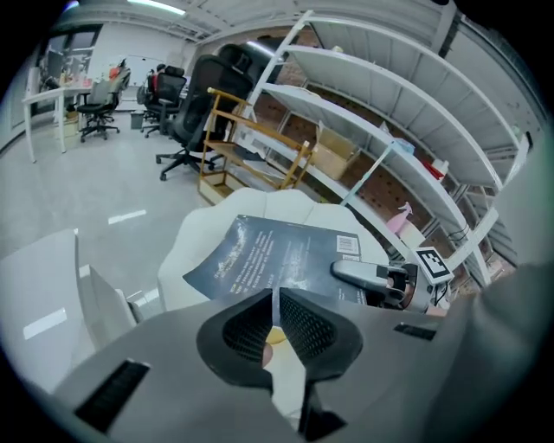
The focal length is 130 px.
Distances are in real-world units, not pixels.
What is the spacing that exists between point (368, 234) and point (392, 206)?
41.15 inches

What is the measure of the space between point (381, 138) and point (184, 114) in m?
1.251

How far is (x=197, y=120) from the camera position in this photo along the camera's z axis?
0.724 m

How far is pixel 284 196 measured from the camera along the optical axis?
582 mm

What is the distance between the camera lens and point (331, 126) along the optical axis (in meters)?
1.030

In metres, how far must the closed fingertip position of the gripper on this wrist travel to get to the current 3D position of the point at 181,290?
0.384

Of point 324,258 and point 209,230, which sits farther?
point 209,230

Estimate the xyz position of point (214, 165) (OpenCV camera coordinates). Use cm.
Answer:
(-75.1, -69.9, 142.8)

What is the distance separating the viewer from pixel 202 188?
0.936 metres

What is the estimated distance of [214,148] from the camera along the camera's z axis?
2.402 ft

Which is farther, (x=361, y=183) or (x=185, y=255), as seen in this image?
(x=361, y=183)

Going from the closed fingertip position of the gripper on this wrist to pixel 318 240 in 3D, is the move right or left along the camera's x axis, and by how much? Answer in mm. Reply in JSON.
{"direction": "right", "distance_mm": 59}

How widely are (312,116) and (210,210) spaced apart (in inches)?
51.21

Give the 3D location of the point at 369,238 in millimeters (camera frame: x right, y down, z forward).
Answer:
(369, 60, 458)

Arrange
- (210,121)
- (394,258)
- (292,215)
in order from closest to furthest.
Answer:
(292,215), (210,121), (394,258)

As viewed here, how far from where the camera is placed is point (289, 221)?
0.575 meters

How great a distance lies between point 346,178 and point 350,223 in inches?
38.97

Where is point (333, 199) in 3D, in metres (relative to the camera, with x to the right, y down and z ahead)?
(0.634, -0.266, 1.374)

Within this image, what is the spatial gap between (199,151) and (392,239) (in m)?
1.518

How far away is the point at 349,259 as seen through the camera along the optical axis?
0.588ft

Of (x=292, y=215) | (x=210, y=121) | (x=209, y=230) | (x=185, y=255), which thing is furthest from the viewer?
(x=210, y=121)

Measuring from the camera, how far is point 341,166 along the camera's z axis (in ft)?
2.338

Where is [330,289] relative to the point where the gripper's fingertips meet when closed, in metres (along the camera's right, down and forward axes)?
(0.063, 0.033, 0.045)

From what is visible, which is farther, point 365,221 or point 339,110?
point 365,221

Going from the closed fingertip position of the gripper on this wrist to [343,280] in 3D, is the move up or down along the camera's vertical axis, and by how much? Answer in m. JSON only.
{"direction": "down", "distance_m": 0.025}

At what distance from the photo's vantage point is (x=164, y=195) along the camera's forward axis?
2.588ft

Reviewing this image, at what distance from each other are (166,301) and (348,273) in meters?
0.479
